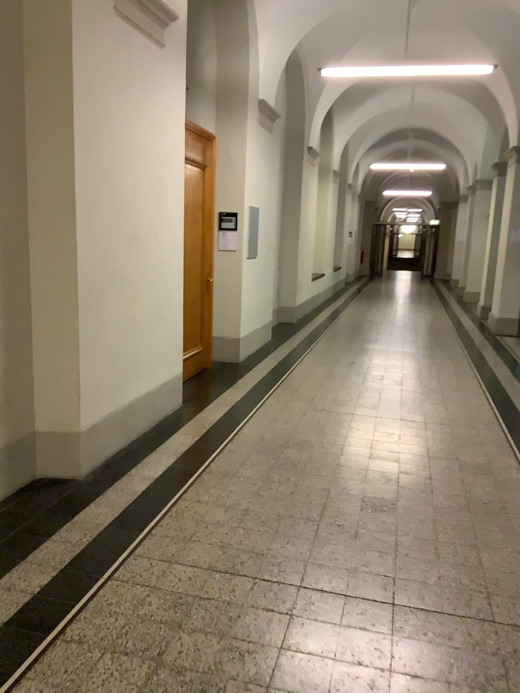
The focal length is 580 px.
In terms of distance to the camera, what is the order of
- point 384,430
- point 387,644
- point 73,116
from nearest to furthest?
point 387,644, point 73,116, point 384,430

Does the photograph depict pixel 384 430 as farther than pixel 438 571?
Yes

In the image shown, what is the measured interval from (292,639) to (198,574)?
57 cm

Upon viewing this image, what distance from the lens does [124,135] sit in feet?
12.4

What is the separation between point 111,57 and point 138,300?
1.58 meters

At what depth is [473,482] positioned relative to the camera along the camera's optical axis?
3.69m

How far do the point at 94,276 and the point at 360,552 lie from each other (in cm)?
221

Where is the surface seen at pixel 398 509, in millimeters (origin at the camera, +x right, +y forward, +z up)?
(796, 3297, -973)

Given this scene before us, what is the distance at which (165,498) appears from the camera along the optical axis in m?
3.32

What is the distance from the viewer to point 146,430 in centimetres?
442

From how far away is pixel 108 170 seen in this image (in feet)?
11.8

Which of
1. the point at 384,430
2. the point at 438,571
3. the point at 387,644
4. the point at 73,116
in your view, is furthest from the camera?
the point at 384,430

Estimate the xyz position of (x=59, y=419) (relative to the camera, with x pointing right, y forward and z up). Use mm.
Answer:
(-1193, 3451, -483)

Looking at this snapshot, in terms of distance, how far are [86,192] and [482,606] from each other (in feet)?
9.70

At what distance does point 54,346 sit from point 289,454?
175cm

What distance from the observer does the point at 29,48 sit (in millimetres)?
3025

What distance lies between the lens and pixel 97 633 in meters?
2.19

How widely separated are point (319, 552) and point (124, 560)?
93 centimetres

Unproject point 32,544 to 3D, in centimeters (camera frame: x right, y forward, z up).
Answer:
(-109, 278, -99)

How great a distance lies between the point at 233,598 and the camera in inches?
95.6

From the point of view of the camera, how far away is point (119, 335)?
3928mm

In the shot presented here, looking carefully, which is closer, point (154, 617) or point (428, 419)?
point (154, 617)

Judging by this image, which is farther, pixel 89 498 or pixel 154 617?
pixel 89 498
